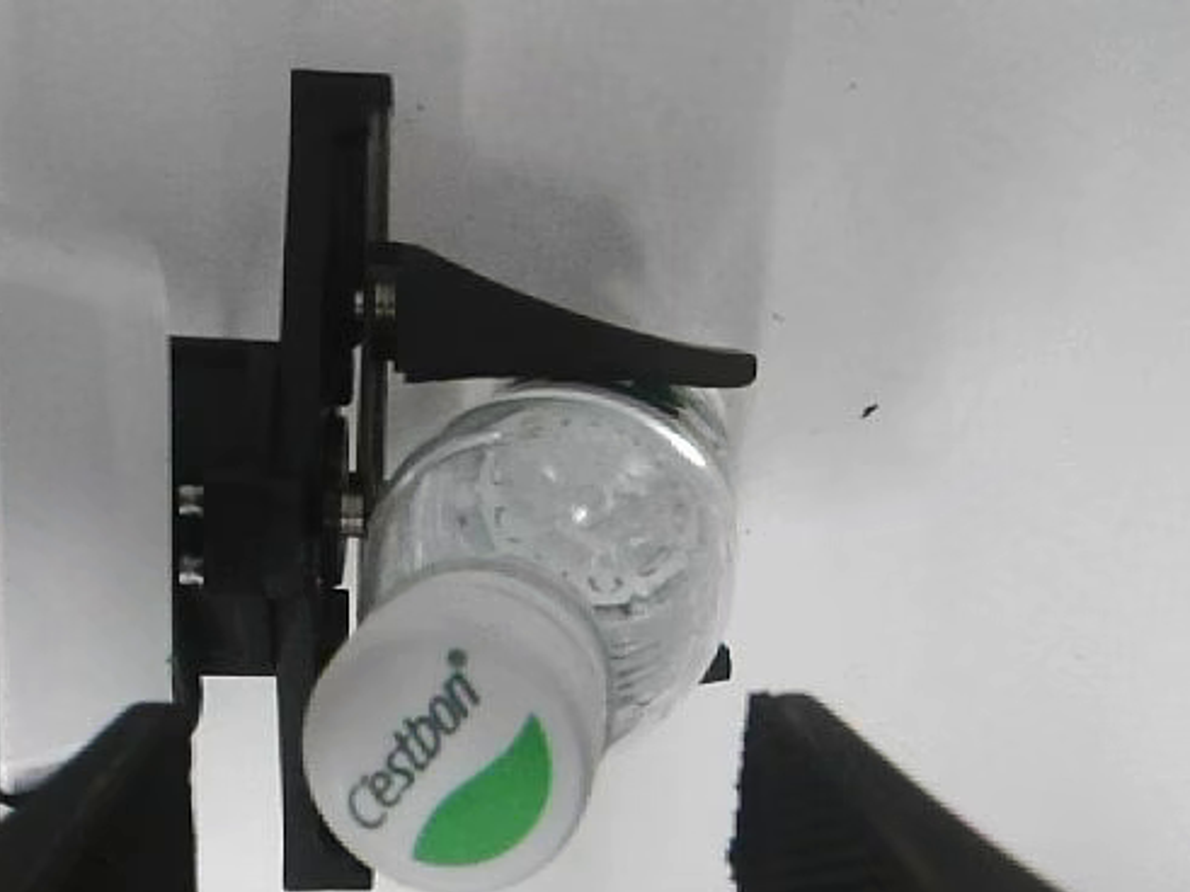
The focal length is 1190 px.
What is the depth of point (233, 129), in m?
0.285
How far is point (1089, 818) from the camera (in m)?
0.295
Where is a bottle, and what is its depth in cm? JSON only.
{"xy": [602, 546], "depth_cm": 17.6}
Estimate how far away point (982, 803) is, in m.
0.301
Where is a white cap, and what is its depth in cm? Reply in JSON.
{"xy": [461, 708], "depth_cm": 11.9}
